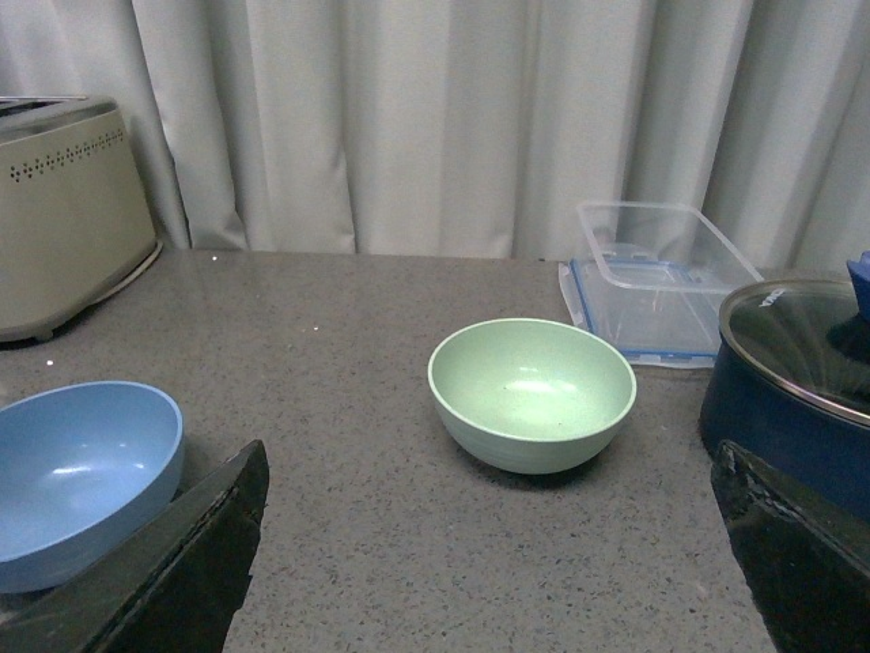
Operator: Measure how far the green bowl @ (533,393) is from the gripper's fingertips. Give it in centimeters. Answer in a sentence.
Robot: The separation between the fingertips and the green bowl @ (533,393) measures 32.1 centimetres.
Operator: Horizontally speaking, is the blue bowl @ (91,452) right of the tool tip?
Robot: no
Operator: If we only count the gripper's forward direction, how far is the blue bowl @ (91,452) from the fingertips in centimeters? Answer in a sentence.
Robot: The forward distance from the fingertips along the tool axis to the blue bowl @ (91,452) is 19.2 centimetres.
